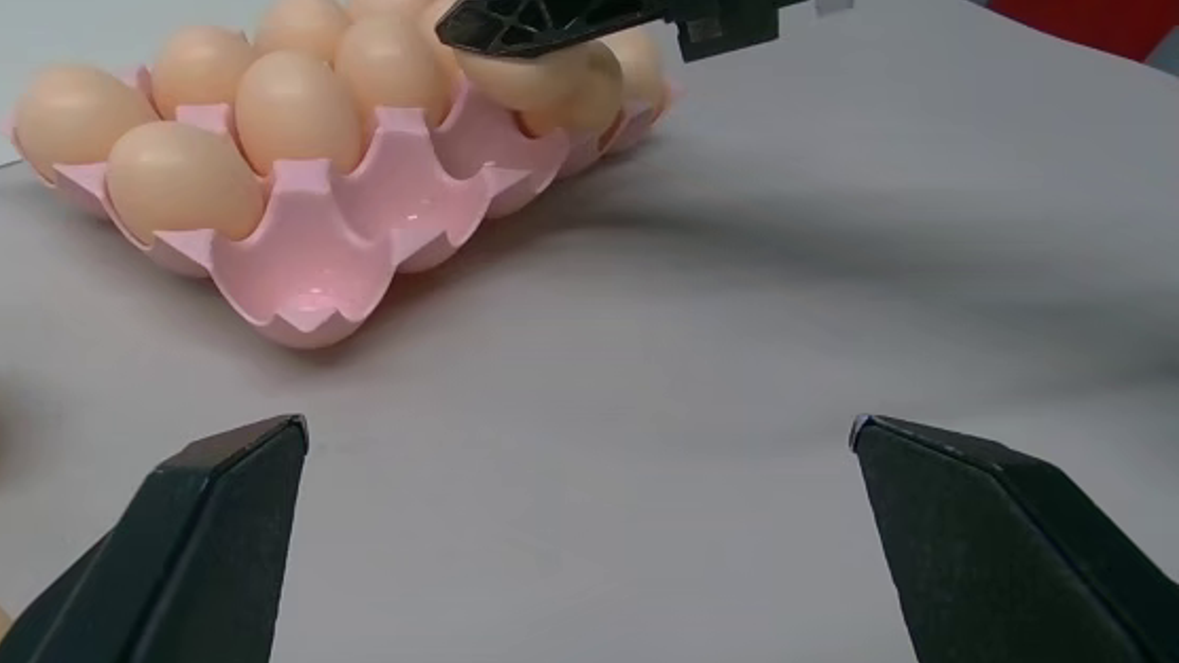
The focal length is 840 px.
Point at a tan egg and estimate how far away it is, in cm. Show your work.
Pixel: (293, 111)
Edges: (235, 114), (356, 111)
Apparent span = sqrt((356 - 235)^2 + (114 - 111)^2) = 121 px
Real span ≈ 3.8 cm
Depth = focal length * real span / apparent span = 840 * 3.8 / 121 = 26.4 cm
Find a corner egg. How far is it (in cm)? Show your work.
Pixel: (75, 111)
Edges: (23, 155), (119, 79)
Apparent span = sqrt((119 - 23)^2 + (155 - 79)^2) = 122 px
Real span ≈ 3.7 cm
Depth = focal length * real span / apparent span = 840 * 3.7 / 122 = 25.5 cm
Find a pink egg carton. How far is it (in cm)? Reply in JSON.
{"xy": [305, 280], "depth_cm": 25.0}
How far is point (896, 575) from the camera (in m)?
0.09
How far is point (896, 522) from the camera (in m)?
0.09
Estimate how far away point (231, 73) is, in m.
0.27
